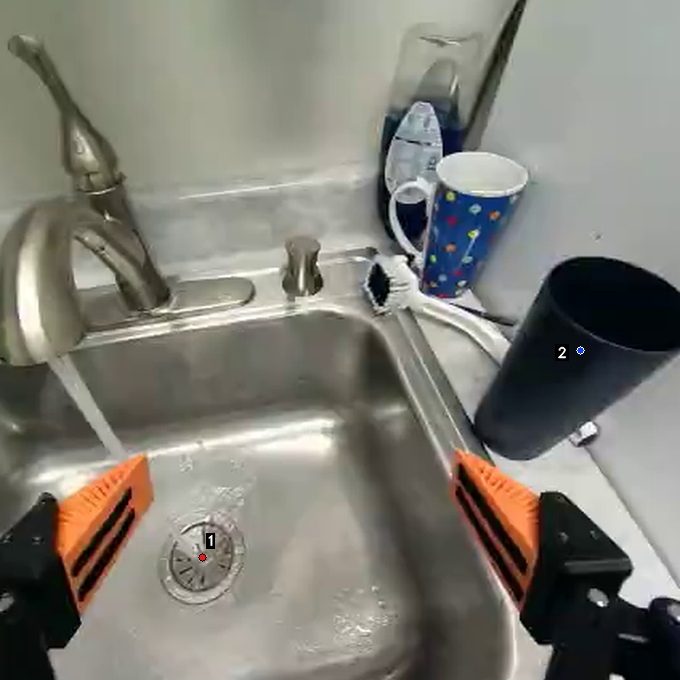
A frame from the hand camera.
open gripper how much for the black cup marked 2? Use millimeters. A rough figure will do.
About 87 mm.
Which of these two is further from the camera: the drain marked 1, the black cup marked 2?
That would be the drain.
